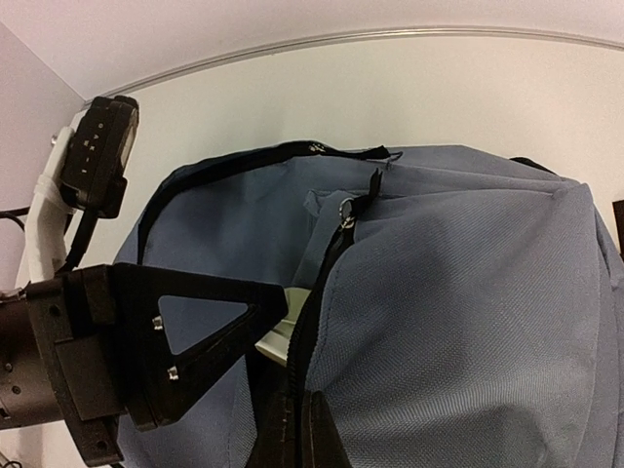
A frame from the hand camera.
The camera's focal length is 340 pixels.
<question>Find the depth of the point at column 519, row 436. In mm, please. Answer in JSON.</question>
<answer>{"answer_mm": 143}</answer>
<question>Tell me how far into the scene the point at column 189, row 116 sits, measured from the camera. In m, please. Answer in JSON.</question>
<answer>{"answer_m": 0.445}</answer>
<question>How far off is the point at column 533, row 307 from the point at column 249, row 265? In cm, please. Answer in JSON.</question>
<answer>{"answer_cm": 21.2}</answer>
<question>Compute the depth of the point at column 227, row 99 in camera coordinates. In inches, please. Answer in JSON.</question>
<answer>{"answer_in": 17.1}</answer>
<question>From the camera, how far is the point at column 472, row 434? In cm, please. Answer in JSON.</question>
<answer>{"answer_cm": 14.6}</answer>
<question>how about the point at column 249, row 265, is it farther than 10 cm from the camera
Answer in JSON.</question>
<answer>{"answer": true}</answer>
